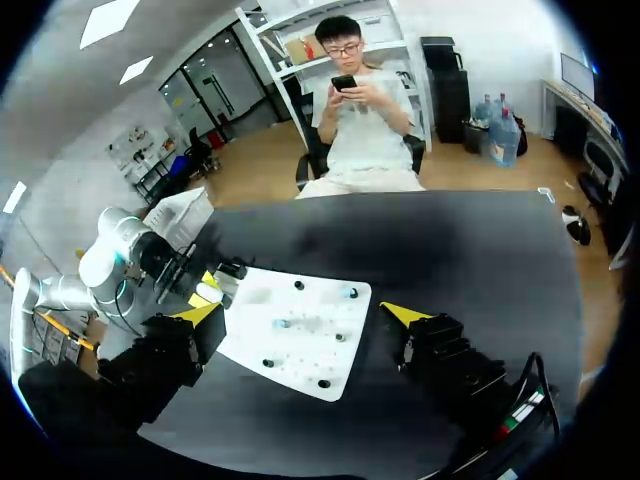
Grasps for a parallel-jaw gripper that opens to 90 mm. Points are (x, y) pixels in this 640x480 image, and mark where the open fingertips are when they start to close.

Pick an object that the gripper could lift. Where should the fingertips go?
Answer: [[317, 394], [331, 373]]

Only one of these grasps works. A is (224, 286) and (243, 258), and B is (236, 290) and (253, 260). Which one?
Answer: B

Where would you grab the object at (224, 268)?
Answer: [[240, 260], [247, 284]]

